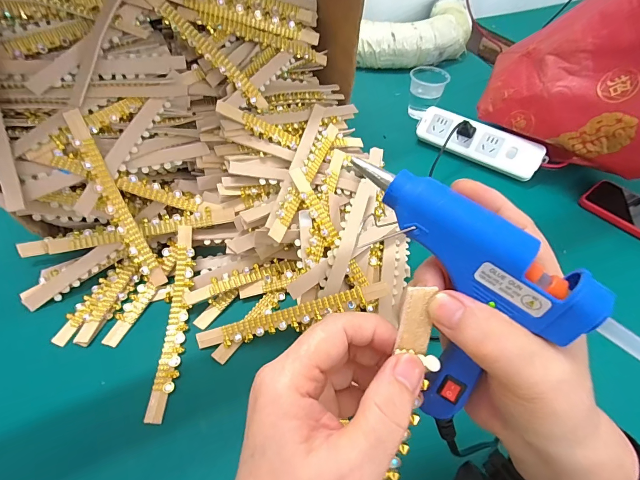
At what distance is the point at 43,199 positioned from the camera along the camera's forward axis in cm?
36.6

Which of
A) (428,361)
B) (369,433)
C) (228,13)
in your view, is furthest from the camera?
(228,13)

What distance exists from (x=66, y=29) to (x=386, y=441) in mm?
516

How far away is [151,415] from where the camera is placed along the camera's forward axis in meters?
0.31

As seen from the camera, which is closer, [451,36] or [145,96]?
[145,96]

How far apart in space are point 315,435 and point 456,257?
0.10 m

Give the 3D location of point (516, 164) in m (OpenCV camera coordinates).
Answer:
(0.296, -0.115, 0.514)

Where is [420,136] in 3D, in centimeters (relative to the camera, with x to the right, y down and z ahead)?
(16.9, -17.5, 57.2)

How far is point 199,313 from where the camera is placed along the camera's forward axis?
373 millimetres

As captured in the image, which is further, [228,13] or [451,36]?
[451,36]

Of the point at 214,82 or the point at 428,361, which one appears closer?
the point at 428,361

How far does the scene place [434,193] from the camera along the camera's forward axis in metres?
0.16

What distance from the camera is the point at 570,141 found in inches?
18.21

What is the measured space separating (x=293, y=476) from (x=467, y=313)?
0.312 feet

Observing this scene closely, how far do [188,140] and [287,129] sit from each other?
0.400 ft

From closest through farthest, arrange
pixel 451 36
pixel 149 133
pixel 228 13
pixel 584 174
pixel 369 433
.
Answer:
1. pixel 369 433
2. pixel 149 133
3. pixel 228 13
4. pixel 584 174
5. pixel 451 36

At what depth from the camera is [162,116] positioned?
0.40m

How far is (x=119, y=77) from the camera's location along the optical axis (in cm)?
39.8

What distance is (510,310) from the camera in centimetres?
14.7

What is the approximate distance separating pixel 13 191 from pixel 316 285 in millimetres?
306

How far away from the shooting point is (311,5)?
1.620ft

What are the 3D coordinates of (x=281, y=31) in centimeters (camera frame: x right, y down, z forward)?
(-5.3, -28.7, 46.7)

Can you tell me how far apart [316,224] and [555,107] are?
369 mm
